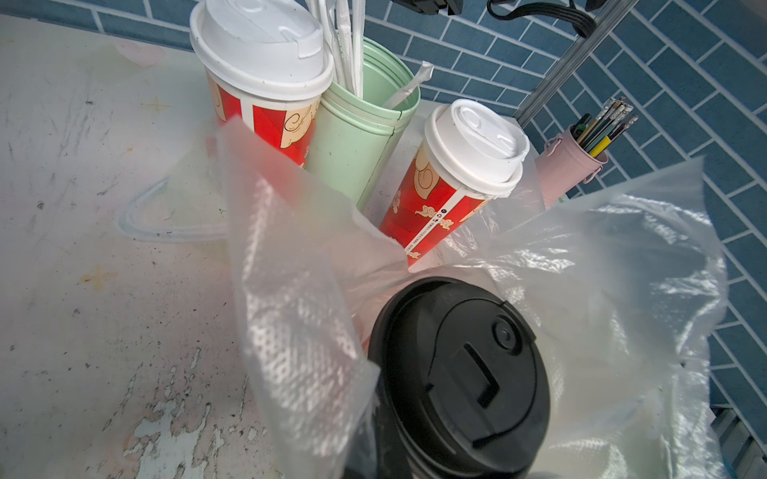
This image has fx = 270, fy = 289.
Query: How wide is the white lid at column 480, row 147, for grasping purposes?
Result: 8.9 centimetres
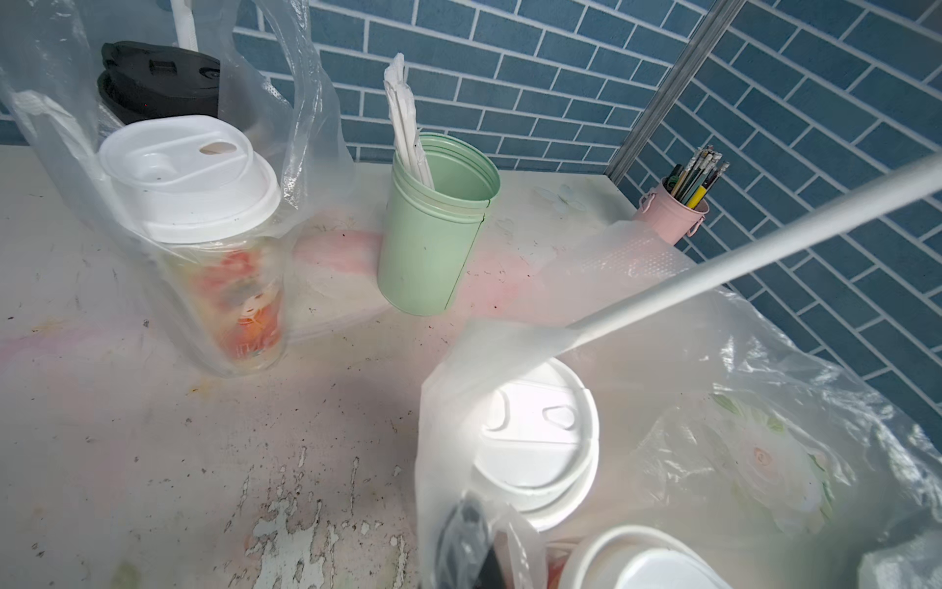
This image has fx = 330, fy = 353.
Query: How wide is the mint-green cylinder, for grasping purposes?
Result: 9.2 centimetres
